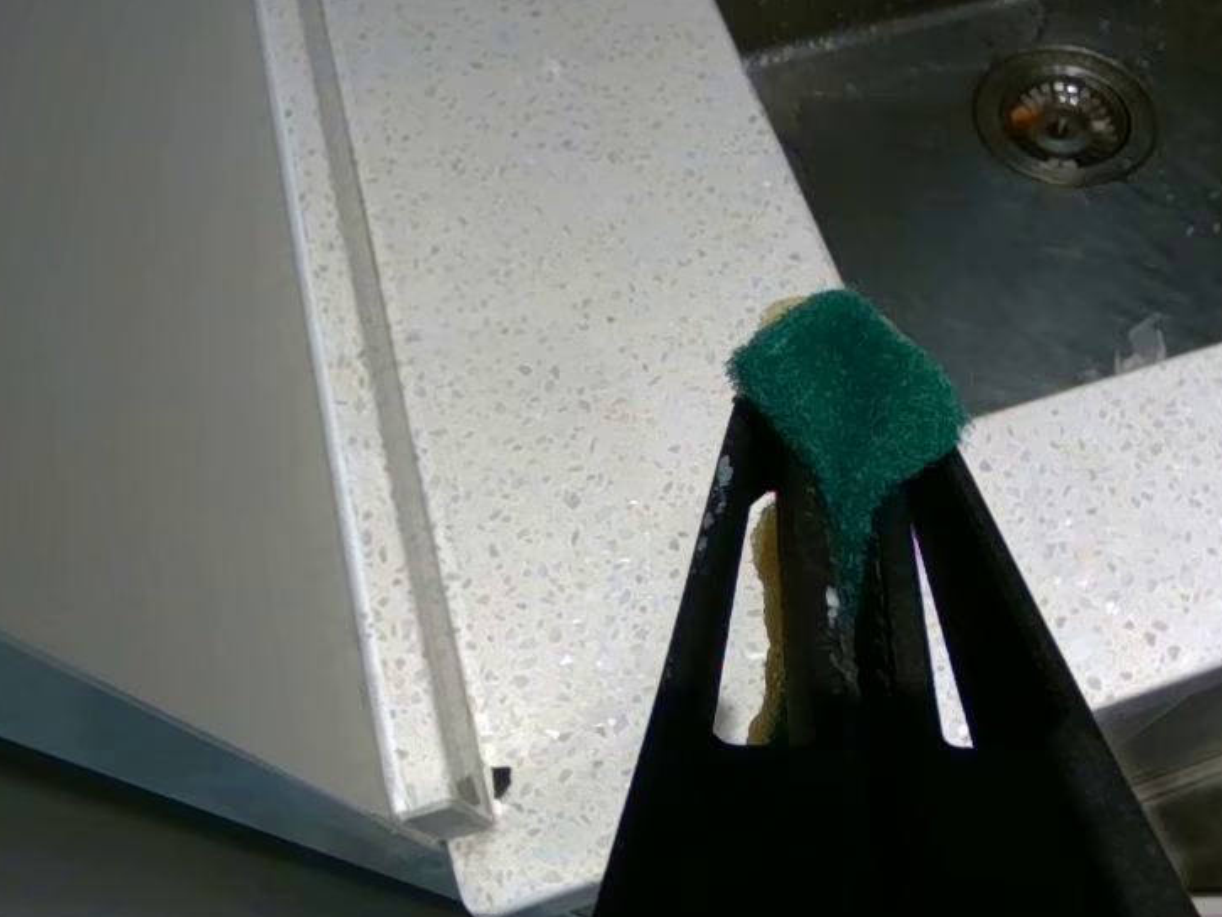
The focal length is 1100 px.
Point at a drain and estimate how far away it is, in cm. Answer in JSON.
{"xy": [1061, 100], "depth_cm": 72.3}
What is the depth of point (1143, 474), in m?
0.339
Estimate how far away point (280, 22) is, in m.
0.448
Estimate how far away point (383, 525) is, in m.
0.336
